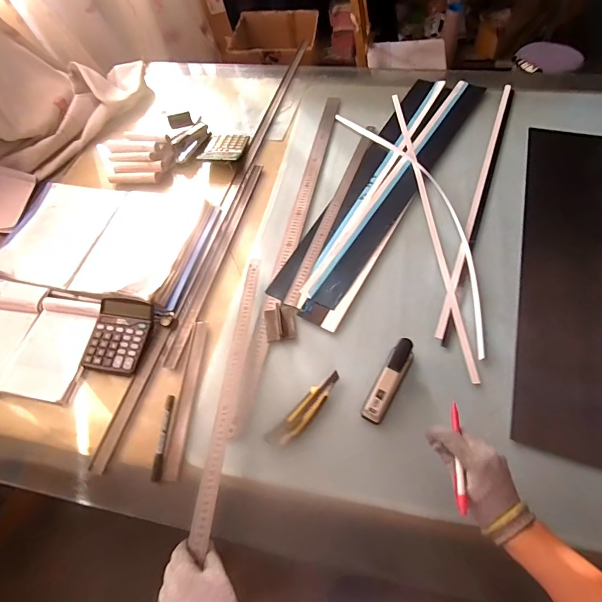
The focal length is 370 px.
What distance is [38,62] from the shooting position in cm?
107.2

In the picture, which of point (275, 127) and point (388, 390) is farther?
point (275, 127)

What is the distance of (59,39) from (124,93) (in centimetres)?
32.8

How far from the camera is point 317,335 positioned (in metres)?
0.724

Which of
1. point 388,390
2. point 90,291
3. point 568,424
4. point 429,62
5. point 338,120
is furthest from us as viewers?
point 429,62

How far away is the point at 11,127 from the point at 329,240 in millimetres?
904

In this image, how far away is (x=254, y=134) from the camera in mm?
1054

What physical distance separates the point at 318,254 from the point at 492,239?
1.217 ft

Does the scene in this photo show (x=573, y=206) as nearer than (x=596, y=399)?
No

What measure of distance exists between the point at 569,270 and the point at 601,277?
6.1cm

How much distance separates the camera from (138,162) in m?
0.956

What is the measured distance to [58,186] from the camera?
952 millimetres

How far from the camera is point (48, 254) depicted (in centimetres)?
83.3

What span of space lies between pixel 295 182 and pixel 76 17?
3.266 ft

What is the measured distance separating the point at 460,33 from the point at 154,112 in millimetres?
1849

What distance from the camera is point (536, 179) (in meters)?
0.864

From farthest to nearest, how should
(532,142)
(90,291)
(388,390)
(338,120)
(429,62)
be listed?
(429,62) → (338,120) → (532,142) → (90,291) → (388,390)

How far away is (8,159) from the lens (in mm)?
991

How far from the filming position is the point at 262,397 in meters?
0.669

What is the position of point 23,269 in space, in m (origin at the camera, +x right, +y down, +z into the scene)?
(-0.604, -0.068, 0.813)

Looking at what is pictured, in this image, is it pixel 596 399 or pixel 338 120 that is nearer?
pixel 596 399

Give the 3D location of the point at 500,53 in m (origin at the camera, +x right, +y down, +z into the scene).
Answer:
(1.045, -1.299, 1.958)

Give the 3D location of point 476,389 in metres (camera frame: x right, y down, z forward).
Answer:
(0.304, 0.154, 0.646)
